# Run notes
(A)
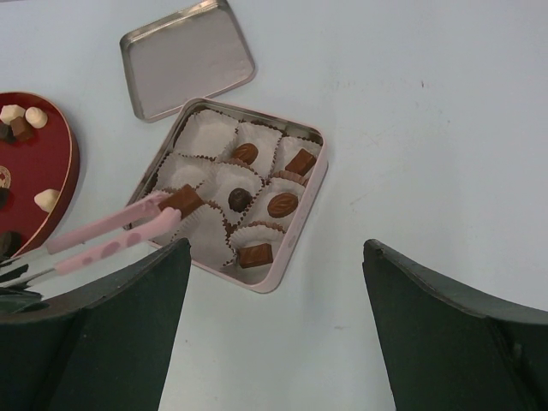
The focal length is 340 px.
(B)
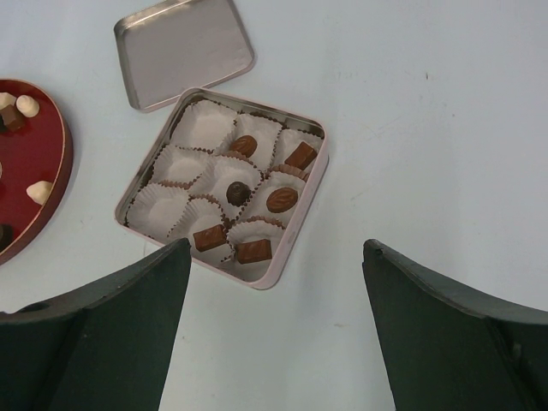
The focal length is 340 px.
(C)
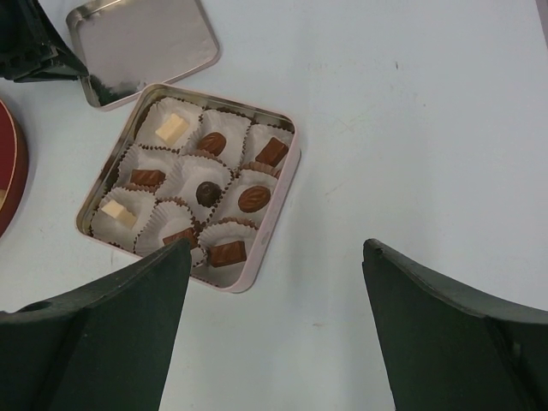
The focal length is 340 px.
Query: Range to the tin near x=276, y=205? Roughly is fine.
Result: 13 inches
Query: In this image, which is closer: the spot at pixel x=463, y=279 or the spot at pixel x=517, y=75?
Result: The spot at pixel x=463, y=279
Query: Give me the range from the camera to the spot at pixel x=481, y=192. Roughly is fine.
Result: 14 inches
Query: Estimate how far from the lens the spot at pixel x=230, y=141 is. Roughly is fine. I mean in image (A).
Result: 16 inches
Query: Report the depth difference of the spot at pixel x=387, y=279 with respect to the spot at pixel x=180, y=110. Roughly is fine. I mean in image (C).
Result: -11 inches
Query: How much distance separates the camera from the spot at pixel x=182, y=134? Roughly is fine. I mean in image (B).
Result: 16 inches
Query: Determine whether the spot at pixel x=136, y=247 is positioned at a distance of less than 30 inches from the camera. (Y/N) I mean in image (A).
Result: Y
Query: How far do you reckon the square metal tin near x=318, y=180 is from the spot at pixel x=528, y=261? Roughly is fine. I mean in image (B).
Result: 9 inches
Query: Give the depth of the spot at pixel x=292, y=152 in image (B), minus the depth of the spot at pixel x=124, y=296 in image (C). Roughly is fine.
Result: 11 inches
